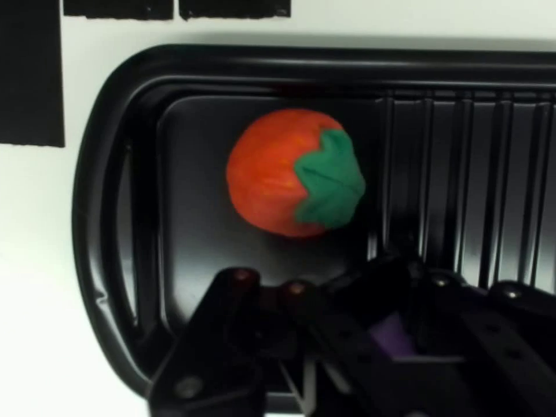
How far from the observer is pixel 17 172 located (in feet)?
0.692

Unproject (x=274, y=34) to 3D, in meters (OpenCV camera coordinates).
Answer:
(-0.001, -0.078, 0.192)

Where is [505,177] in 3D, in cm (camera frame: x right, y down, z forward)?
(10.5, -1.4, 18.9)

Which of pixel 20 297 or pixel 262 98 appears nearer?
pixel 262 98

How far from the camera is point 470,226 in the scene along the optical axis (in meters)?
0.194

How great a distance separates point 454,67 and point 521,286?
9.0 centimetres

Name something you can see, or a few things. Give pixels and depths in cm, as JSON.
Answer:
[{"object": "tray", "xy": [340, 64], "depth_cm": 16.4}]

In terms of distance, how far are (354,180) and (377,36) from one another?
0.077 meters

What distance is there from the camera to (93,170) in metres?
0.178

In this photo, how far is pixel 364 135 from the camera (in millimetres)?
192

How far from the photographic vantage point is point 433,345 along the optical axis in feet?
0.386

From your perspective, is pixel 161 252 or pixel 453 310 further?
pixel 161 252

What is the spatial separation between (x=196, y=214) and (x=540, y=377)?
159 millimetres

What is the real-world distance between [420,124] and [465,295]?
97 millimetres

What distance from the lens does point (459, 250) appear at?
0.197 meters

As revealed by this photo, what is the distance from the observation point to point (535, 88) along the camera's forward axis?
16.1 centimetres

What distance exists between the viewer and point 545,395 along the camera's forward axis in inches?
2.82

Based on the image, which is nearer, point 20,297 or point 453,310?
point 453,310
